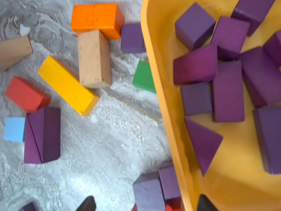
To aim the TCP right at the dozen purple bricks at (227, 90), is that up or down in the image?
up
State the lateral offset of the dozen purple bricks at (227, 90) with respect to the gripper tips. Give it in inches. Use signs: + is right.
+3.3
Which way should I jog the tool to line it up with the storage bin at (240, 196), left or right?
right
